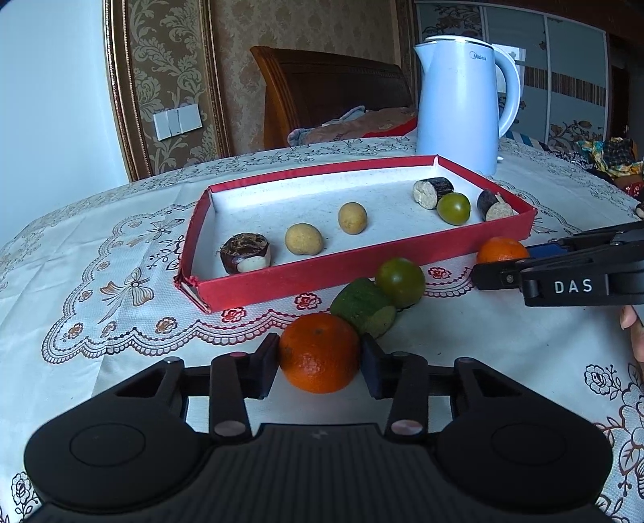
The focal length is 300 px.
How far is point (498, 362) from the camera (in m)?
0.15
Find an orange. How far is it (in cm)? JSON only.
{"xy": [318, 345], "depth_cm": 13.0}
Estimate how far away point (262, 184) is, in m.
0.35
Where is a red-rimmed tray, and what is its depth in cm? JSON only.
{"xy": [265, 204], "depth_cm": 35.2}
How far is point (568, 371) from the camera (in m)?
0.13
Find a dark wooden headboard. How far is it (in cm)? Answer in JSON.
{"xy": [312, 87], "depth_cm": 123.9}
